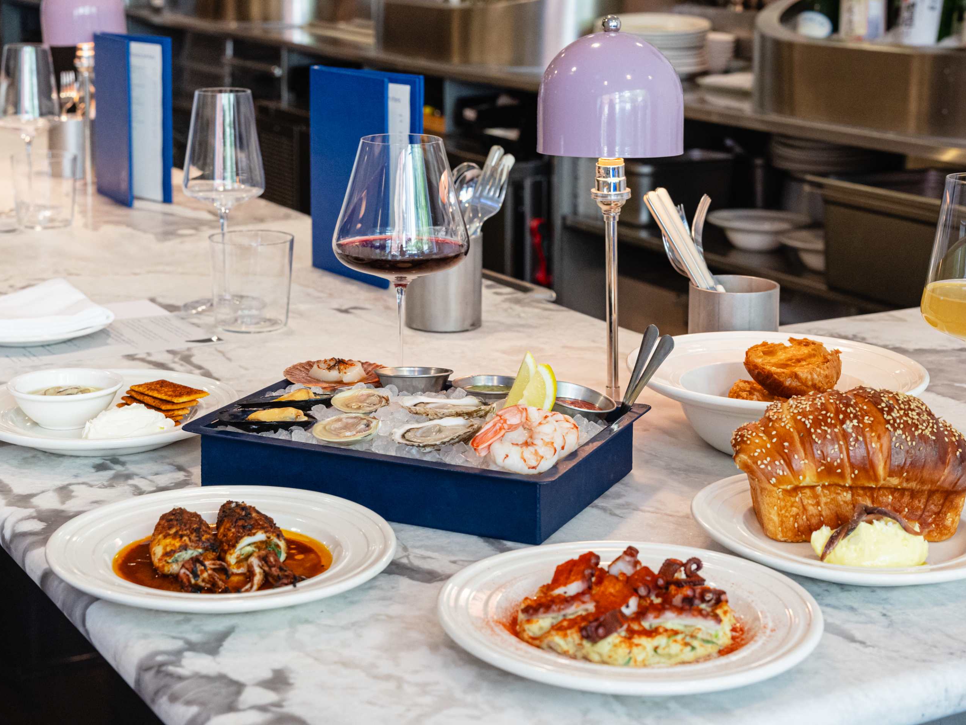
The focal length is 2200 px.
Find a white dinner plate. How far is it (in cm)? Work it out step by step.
Position in the image: (533, 568)
Edge pixels: (440, 610), (823, 630)
Apparent size = √((823 - 440)² + (630 - 610)²) = 384 px
True size ≈ 22.1 cm
Depth = focal length × true size / apparent size = 2200 × 22.1 / 384 = 126.6 cm
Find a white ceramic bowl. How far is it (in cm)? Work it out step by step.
Position in the image: (723, 369)
Edge pixels: (647, 384), (925, 369)
Apparent size = √((925 - 647)² + (384 - 369)²) = 278 px
True size ≈ 21.0 cm
Depth = focal length × true size / apparent size = 2200 × 21.0 / 278 = 166.2 cm
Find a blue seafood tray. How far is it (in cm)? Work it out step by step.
Position in the image: (428, 478)
Edge pixels: (204, 460), (621, 478)
Apparent size = √((621 - 204)² + (478 - 460)²) = 417 px
True size ≈ 27.6 cm
Depth = focal length × true size / apparent size = 2200 × 27.6 / 417 = 145.6 cm
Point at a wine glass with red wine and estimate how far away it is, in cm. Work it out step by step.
Position in the image: (400, 212)
Edge pixels: (397, 362), (400, 133)
Apparent size = √((400 - 397)² + (362 - 133)²) = 229 px
True size ≈ 17.1 cm
Depth = focal length × true size / apparent size = 2200 × 17.1 / 229 = 164.3 cm
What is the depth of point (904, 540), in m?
1.361
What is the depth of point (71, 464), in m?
1.587
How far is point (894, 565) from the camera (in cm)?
135.6
